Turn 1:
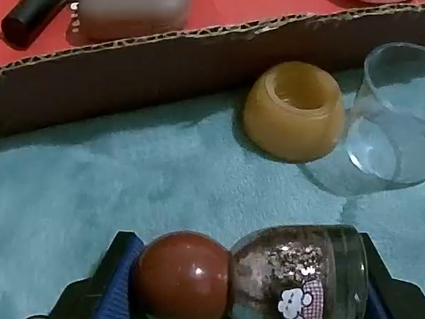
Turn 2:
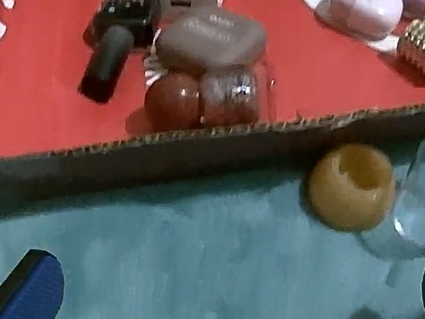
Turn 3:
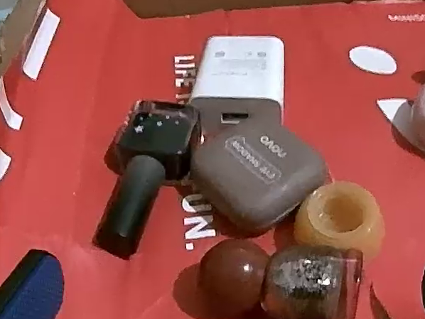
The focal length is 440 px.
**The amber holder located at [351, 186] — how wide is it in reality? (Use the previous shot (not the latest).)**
Around 3.6 centimeters.

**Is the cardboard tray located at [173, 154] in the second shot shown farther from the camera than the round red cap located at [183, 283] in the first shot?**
Yes.

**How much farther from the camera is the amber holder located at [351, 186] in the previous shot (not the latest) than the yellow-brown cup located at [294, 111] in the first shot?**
2.4 centimeters.

